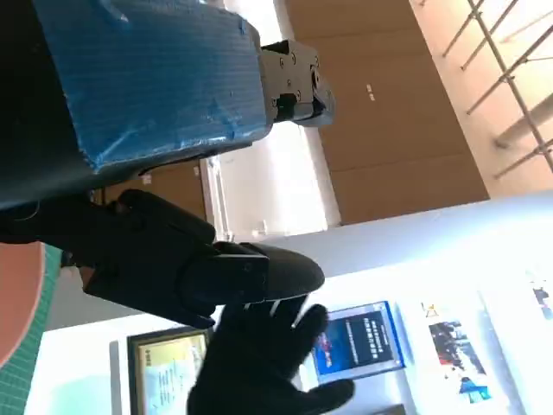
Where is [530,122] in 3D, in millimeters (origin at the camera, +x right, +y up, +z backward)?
(1605, 550, -2112)

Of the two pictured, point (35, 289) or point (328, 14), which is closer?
point (35, 289)

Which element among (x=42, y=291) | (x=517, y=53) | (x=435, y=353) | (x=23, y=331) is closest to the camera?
(x=23, y=331)

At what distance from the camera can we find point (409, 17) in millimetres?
2276

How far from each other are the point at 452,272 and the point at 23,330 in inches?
48.12

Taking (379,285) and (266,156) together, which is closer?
(379,285)

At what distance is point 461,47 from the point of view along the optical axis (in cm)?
260.7

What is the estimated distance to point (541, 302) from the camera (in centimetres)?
107.4

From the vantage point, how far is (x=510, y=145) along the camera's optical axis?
2.310 metres

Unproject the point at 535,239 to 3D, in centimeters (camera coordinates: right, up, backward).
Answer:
(81.5, -9.5, -105.1)

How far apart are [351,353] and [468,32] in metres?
2.758

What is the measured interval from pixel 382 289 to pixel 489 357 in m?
0.381

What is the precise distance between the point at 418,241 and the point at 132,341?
0.911 m

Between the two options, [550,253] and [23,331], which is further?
[550,253]

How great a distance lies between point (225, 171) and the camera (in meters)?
2.041

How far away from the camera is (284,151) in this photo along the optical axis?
210.0cm

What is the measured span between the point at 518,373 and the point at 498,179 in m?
1.554

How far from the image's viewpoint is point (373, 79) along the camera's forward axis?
209.4 cm

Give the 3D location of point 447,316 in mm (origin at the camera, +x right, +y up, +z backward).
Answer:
(559, -346, -1095)

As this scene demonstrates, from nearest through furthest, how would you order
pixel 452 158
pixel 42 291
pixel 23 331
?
1. pixel 23 331
2. pixel 42 291
3. pixel 452 158

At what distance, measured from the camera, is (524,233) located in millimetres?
1039

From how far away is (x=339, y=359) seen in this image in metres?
1.062

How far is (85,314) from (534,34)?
10.966 feet
